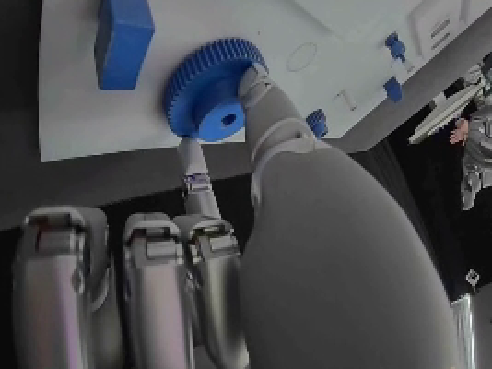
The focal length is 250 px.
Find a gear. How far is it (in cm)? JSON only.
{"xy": [210, 89], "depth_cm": 11.2}
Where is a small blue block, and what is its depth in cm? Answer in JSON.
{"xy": [124, 28], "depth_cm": 5.4}
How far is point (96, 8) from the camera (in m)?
0.066
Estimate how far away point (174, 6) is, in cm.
8.2
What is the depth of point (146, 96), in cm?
11.6
